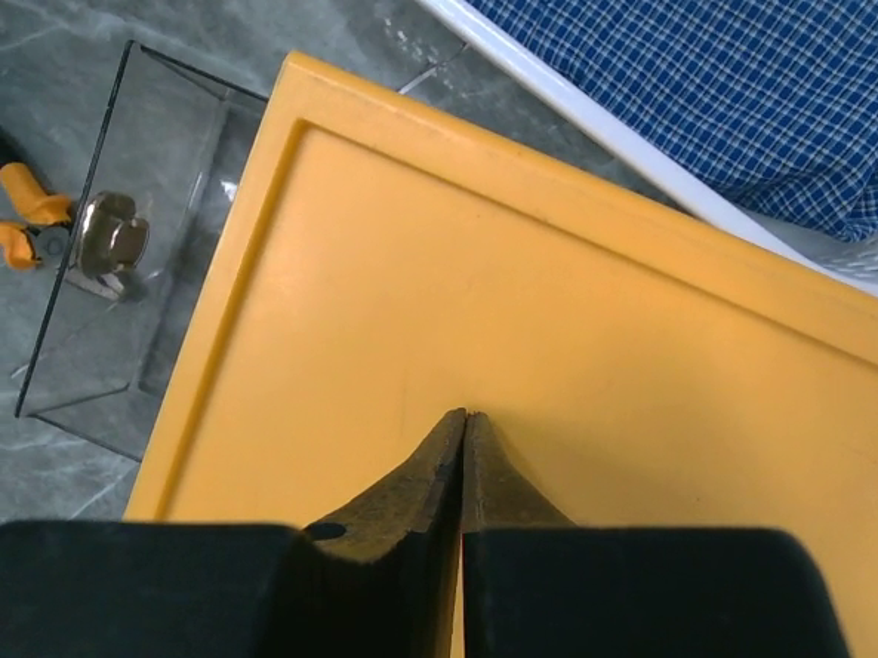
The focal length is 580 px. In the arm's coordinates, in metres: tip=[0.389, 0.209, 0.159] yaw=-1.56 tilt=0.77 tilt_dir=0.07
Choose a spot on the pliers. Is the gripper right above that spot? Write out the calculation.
Pliers: pixel (45, 211)
Spot straight below the gripper: (464, 424)
Offset right in the image ≈ -0.224 m
Offset up in the image ≈ 0.075 m
Image right, in the arm's axes = (cos(yaw), sin(yaw)) = (cos(-1.56), sin(-1.56)) = (0.011, -1.000)
Image up, in the arm's axes = (-sin(yaw), cos(yaw)) = (1.000, 0.011)
Move = offset right × image right + offset up × image up = -0.224 × (0.011, -1.000) + 0.075 × (1.000, 0.011) = (0.073, 0.225) m
Goal = tip + move = (0.389, 0.209) + (0.073, 0.225) = (0.462, 0.434) m
Length of the move = √(0.073² + 0.225²) = 0.237 m
Lined up (within 0.02 m)? 0.237 ≥ 0.02, so no
